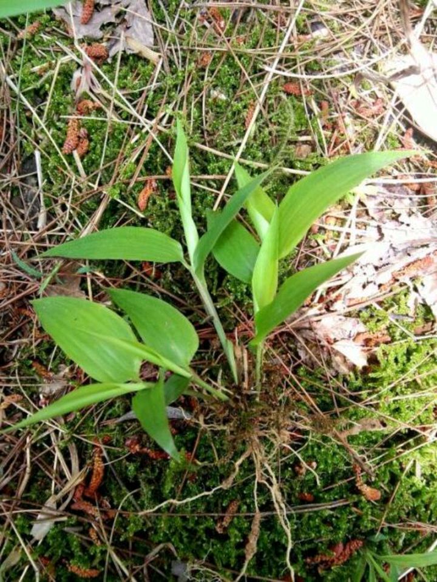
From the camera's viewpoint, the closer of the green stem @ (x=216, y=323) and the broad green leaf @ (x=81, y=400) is the broad green leaf.
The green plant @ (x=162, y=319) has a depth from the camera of 16.0 inches.
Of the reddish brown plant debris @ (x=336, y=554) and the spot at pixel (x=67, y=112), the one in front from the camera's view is the reddish brown plant debris @ (x=336, y=554).
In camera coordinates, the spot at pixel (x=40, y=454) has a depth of 17.9 inches.
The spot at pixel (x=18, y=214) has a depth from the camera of 19.5 inches.
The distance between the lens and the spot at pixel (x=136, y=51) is 19.9 inches.
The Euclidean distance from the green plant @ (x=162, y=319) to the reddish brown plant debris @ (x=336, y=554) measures 6.4 inches.
